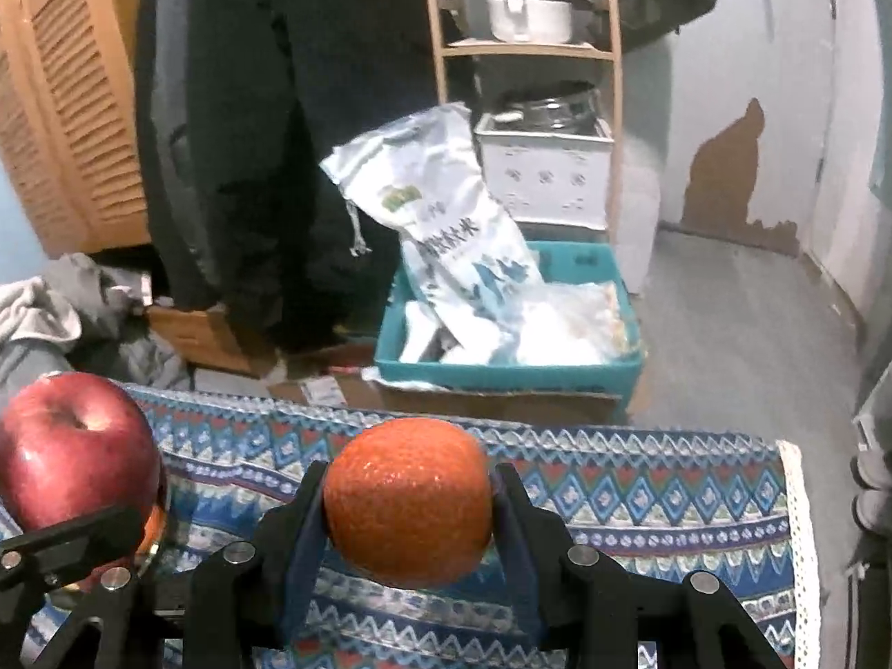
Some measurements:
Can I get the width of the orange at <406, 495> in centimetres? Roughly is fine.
Best guess: 4 centimetres.

